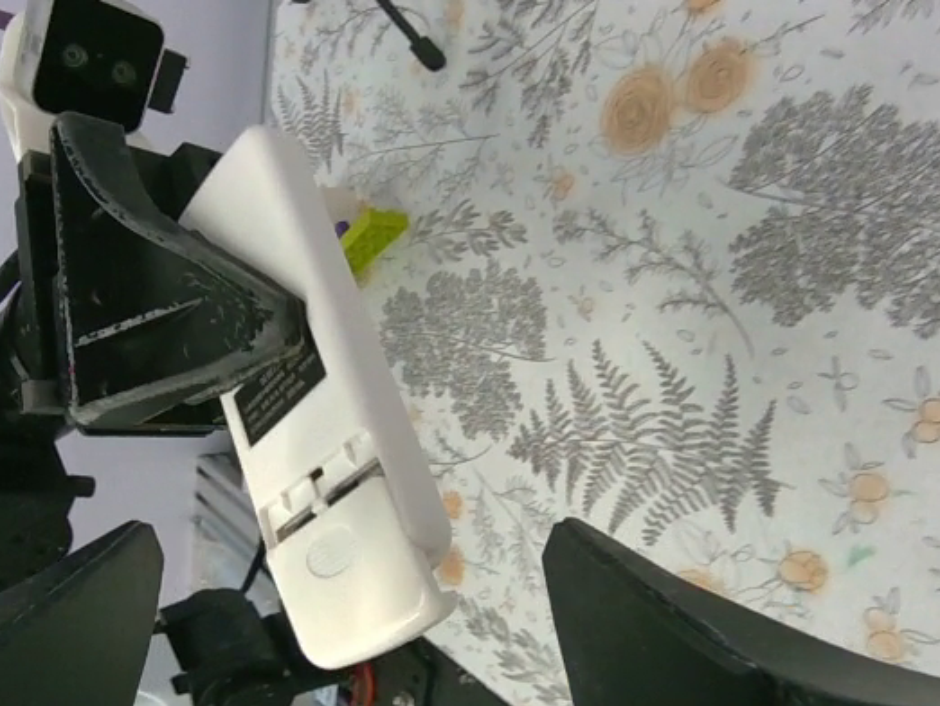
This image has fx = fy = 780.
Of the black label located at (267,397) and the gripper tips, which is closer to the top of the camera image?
the black label located at (267,397)
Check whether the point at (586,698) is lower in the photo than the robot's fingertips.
yes
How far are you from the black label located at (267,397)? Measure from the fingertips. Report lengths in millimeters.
68 millimeters
